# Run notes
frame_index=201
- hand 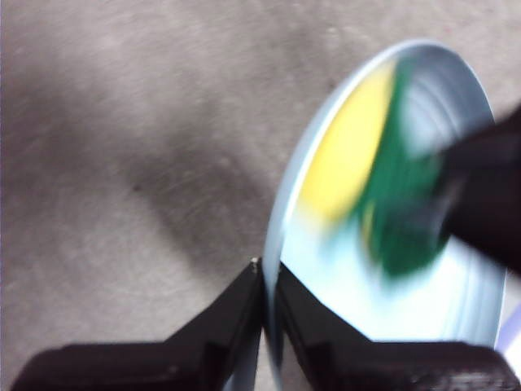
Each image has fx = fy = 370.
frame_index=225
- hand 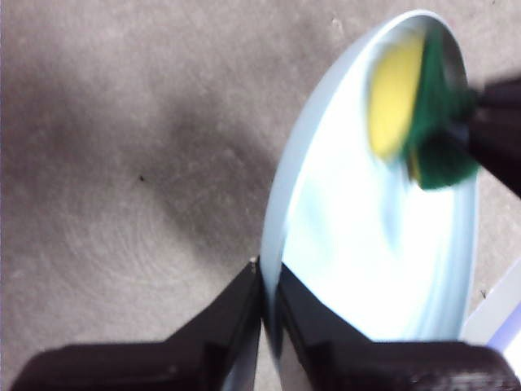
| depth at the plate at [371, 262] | 17.9 centimeters |
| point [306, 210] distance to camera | 14.3 centimeters |
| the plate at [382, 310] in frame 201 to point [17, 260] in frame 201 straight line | 20.5 centimeters |
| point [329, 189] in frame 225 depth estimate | 15.1 centimeters |
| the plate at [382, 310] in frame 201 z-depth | 17.8 centimeters |
